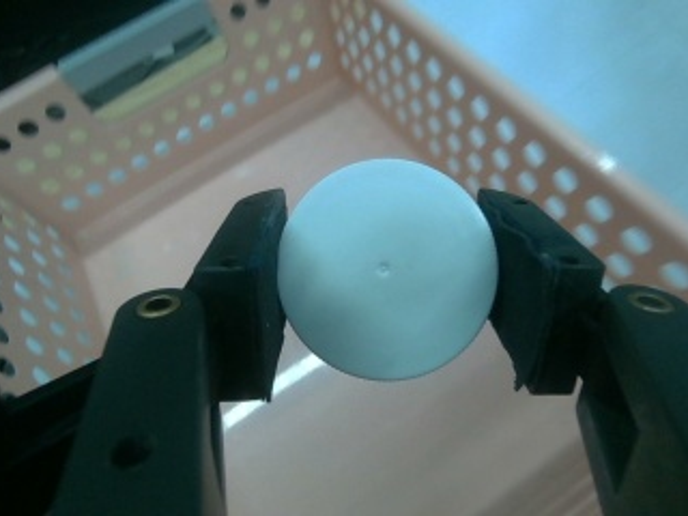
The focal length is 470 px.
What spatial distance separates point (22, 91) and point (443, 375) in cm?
23.7

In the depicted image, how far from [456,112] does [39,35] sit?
179.8cm

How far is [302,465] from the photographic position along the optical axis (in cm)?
19.4

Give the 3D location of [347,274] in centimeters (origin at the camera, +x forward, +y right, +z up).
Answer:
(8.9, 0.1, -0.3)

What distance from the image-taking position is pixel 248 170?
0.919 ft

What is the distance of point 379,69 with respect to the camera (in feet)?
0.802

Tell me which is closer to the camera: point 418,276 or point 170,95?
point 418,276

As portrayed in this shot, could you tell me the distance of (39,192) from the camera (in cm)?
25.2

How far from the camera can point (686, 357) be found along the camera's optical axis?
0.061 metres

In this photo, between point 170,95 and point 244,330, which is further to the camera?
point 170,95

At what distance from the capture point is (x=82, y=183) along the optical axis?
0.861 feet

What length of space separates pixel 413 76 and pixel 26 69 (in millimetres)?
1804

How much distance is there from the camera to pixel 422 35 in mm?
189

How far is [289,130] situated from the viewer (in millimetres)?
288

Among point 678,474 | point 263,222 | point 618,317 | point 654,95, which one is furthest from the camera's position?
point 654,95

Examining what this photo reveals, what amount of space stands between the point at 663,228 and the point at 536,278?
78 mm

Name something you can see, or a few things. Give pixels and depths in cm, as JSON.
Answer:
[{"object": "white ball", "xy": [390, 267], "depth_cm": 8.8}, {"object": "basket", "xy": [18, 205], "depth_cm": 24.7}]

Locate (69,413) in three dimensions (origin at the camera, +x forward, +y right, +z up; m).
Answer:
(0.070, -0.041, -0.023)
